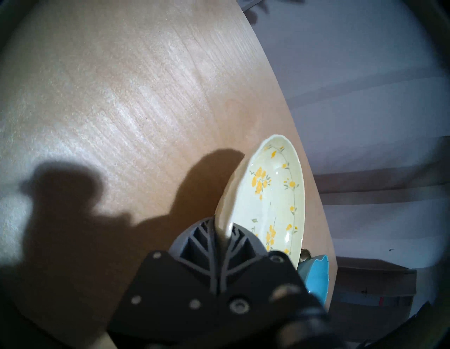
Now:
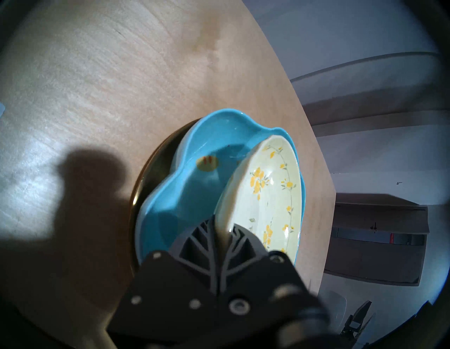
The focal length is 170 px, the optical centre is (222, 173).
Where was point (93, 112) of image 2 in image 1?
hidden
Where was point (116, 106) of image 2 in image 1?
hidden
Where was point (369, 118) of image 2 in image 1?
[369, 192]
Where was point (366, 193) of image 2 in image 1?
[361, 258]
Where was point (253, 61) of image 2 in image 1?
[309, 198]
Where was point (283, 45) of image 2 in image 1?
[302, 128]
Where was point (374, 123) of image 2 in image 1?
[373, 197]
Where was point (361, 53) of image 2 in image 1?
[369, 141]
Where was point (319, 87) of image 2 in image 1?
[326, 163]
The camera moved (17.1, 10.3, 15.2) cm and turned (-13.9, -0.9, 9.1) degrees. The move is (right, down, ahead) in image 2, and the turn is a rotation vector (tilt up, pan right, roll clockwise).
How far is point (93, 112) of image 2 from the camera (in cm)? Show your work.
Same point in image 1: hidden, so can't triangulate
Depth ≈ 11.0 cm
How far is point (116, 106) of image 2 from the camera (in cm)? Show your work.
Same point in image 1: hidden, so can't triangulate
Depth ≈ 12.1 cm
